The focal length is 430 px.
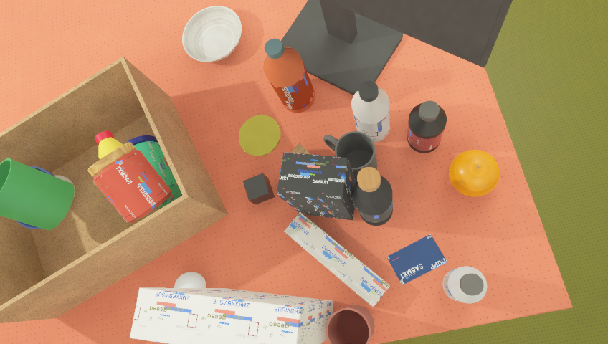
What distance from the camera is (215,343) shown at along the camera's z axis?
487 mm

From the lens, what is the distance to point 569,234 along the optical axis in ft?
4.55

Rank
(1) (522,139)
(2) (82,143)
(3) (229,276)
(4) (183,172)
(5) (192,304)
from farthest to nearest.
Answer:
(1) (522,139)
(2) (82,143)
(3) (229,276)
(4) (183,172)
(5) (192,304)

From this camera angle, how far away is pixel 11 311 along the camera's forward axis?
2.306ft

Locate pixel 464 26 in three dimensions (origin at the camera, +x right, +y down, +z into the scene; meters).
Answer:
(0.221, -0.200, 0.589)

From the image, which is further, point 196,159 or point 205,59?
point 205,59

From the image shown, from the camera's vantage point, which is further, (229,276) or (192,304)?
(229,276)

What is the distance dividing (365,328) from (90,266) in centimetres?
46.9

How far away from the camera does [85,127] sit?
2.820 ft

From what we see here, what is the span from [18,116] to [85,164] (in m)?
0.24

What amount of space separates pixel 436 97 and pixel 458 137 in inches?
3.53

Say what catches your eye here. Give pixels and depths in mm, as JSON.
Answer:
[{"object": "cube", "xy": [258, 188], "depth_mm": 782}, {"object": "bottle", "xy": [464, 284], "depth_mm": 593}, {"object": "card", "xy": [416, 259], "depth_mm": 732}]

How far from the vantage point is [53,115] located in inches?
31.03

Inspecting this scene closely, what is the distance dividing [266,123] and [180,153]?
186 millimetres

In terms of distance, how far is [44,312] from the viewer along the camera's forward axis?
2.555 feet

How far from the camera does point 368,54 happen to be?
2.759ft

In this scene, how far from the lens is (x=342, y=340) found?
700 mm

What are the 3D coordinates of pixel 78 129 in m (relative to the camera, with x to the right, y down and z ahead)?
(-0.452, -0.085, 0.855)
